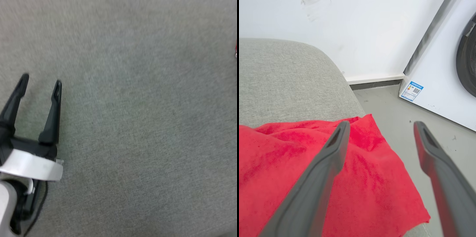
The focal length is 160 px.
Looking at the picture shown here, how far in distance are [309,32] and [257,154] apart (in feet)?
1.51

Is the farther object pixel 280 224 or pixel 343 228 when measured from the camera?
pixel 343 228

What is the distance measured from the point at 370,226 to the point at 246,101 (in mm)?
206

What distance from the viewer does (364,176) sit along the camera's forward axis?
161 mm

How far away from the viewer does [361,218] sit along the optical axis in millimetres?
141

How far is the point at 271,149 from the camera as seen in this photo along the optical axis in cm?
15.1

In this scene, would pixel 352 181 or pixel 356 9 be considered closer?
pixel 352 181

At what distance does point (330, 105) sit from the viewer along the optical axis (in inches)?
10.12

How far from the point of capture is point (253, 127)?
19.8cm

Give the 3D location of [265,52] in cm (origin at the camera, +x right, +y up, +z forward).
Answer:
(-16.2, 11.7, 29.9)

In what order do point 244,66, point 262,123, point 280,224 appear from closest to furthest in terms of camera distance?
point 280,224, point 262,123, point 244,66

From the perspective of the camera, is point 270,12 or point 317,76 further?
point 270,12

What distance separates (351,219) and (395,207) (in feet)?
0.14

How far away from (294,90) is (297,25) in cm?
32.1

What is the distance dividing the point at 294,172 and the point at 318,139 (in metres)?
0.04

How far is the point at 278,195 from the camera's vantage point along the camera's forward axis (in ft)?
0.44

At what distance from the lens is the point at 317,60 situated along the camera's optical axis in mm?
338

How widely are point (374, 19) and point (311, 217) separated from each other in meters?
0.61

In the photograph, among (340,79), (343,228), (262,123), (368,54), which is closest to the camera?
(343,228)

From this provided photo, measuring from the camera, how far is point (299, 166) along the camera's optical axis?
0.490 ft

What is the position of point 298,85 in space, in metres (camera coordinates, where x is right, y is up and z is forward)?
(-0.092, 0.052, 0.264)

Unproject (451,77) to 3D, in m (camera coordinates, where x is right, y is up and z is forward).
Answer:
(0.415, 0.184, 0.657)

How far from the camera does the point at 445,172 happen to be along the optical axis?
0.07 m
